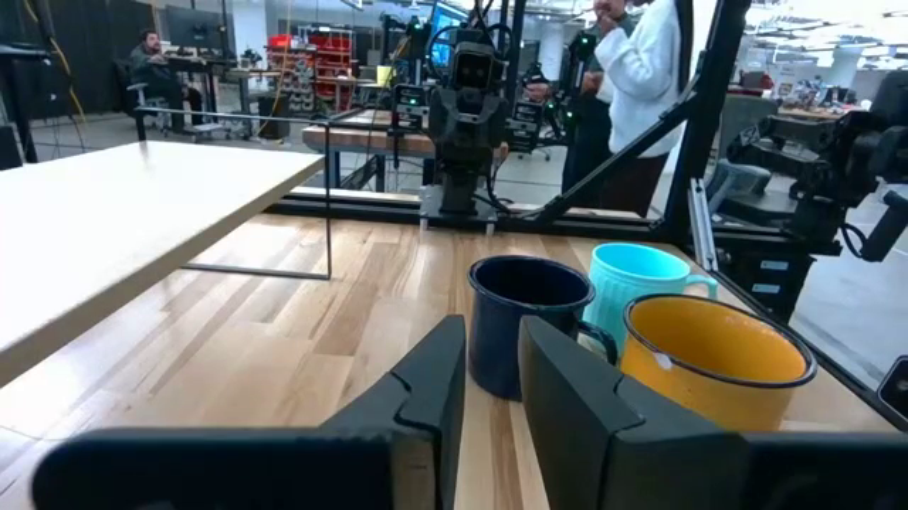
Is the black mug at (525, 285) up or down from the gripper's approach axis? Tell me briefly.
The gripper should go down.
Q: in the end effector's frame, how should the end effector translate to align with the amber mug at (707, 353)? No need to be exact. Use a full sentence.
Aligning the claw with the amber mug at (707, 353) in the end effector's frame takes 18 cm to the right and 13 cm down.
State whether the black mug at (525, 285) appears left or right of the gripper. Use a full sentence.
For alignment with the black mug at (525, 285), the direction of travel is right.
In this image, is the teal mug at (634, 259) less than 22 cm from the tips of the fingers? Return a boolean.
false
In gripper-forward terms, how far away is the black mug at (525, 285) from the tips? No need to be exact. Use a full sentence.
Measured along the approach axis, the fingertips are short of the black mug at (525, 285) by 31 cm.
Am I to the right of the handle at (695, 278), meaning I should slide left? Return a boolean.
false
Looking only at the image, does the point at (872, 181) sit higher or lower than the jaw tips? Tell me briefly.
In the image, the point at (872, 181) appears higher than the jaw tips.
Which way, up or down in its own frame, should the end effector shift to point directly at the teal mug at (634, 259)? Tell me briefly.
Shift down.
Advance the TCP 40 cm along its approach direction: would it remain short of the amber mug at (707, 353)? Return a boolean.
false
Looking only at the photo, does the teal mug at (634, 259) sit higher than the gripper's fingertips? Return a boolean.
True.
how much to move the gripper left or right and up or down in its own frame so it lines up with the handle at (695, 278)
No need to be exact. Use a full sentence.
Move the gripper 21 cm to the right and 11 cm down.
